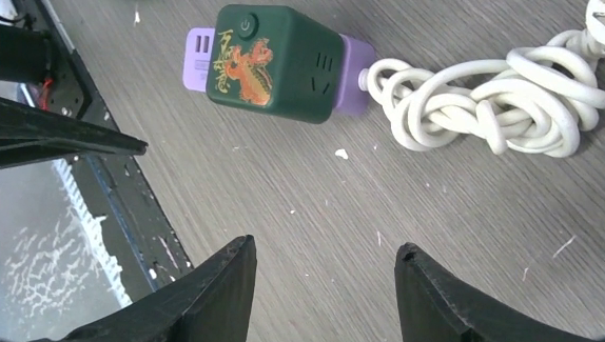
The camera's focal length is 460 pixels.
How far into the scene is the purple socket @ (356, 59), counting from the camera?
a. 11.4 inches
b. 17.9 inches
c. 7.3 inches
a

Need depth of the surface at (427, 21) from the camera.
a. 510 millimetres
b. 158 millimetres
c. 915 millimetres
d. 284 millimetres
d

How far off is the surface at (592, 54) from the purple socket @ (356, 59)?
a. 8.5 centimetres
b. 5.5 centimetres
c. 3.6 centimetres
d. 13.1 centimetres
d

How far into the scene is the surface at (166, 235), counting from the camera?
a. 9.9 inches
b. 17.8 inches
b

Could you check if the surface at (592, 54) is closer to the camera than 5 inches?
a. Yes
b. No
b

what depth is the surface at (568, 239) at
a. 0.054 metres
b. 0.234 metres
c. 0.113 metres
b

